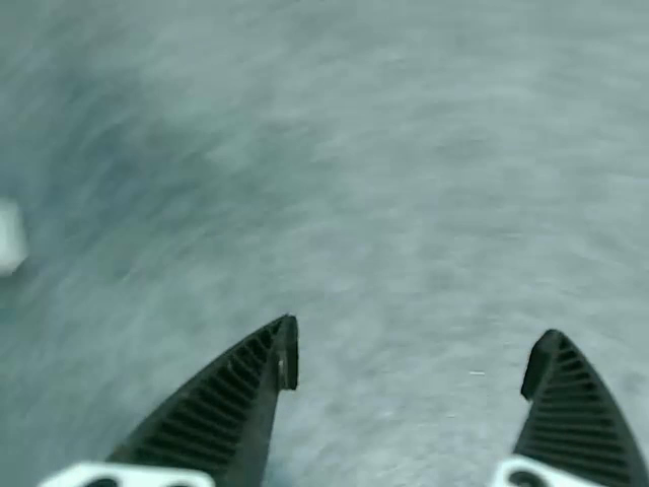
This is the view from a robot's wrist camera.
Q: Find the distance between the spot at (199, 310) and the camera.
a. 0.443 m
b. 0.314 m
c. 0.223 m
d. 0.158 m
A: c
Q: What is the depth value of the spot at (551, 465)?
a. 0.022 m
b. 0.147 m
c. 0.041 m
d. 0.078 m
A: d
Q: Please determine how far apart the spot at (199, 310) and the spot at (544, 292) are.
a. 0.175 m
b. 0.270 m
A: a
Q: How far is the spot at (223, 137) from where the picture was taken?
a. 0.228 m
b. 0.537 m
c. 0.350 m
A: a
